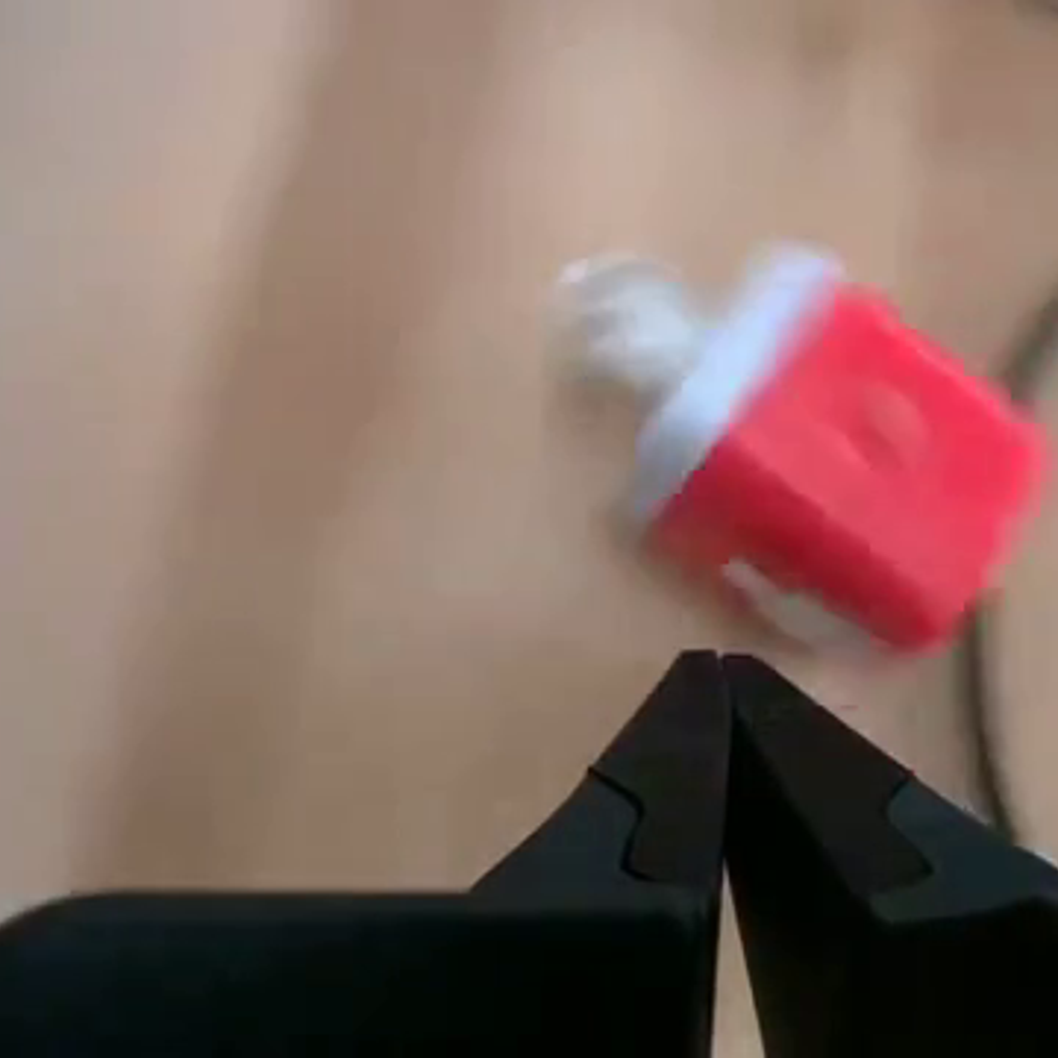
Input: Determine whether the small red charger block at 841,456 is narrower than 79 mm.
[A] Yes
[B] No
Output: [A] Yes
